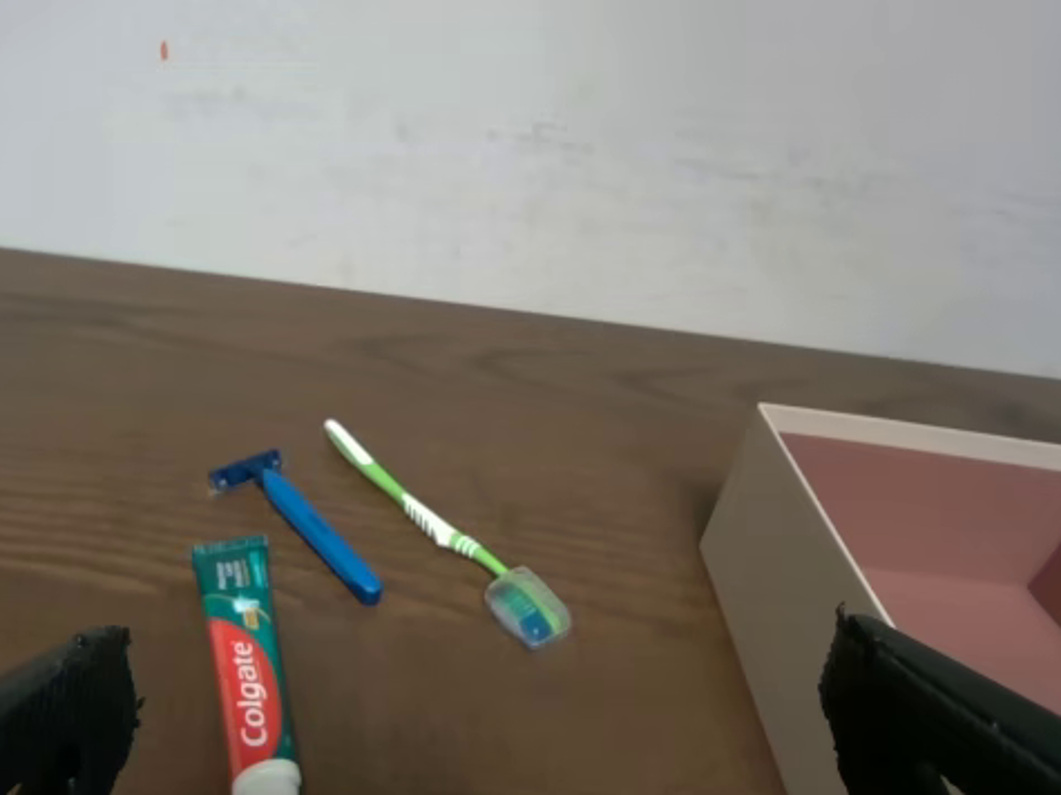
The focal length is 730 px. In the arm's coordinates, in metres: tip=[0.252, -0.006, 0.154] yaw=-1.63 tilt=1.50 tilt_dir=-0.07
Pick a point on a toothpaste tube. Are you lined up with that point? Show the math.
Toothpaste tube: pixel (228, 561)
Where the gripper would land if it went straight down: below the image
Offset right in the image ≈ -0.078 m
Offset up in the image ≈ 0.175 m
Image right, in the arm's axes = (cos(yaw), sin(yaw)) = (cos(-1.63), sin(-1.63)) = (-0.059, -0.998)
Image up, in the arm's axes = (-sin(yaw), cos(yaw)) = (0.998, -0.059)
Move = offset right × image right + offset up × image up = -0.078 × (-0.059, -0.998) + 0.175 × (0.998, -0.059) = (0.179, 0.068) m
New position = tip + move = (0.252, -0.006) + (0.179, 0.068) = (0.431, 0.062) m
Length of the move = √(0.179² + 0.068²) = 0.191 m
Lined up (within 0.02 m)? 0.191 ≥ 0.02, so no
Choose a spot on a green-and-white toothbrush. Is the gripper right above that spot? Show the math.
Green-and-white toothbrush: pixel (528, 606)
Where the gripper would land if it went straight down: below the image
Offset right in the image ≈ 0.054 m
Offset up in the image ≈ 0.165 m
Image right, in the arm's axes = (cos(yaw), sin(yaw)) = (cos(-1.63), sin(-1.63)) = (-0.059, -0.998)
Image up, in the arm's axes = (-sin(yaw), cos(yaw)) = (0.998, -0.059)
Move = offset right × image right + offset up × image up = 0.054 × (-0.059, -0.998) + 0.165 × (0.998, -0.059) = (0.161, -0.064) m
New position = tip + move = (0.252, -0.006) + (0.161, -0.064) = (0.413, -0.070) m
Length of the move = √(0.161² + (-0.064)²) = 0.173 m
Lined up (within 0.02 m)? 0.173 ≥ 0.02, so no
